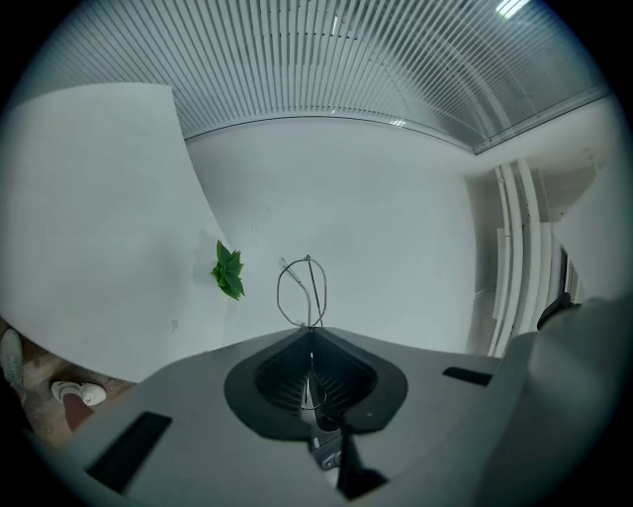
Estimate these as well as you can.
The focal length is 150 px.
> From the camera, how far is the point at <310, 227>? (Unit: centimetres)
69.4
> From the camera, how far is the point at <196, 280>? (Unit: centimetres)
39.6
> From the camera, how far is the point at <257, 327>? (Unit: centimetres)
55.0
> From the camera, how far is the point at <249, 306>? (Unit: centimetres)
57.8
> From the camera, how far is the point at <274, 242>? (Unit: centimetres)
67.3
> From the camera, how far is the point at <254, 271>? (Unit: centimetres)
63.2
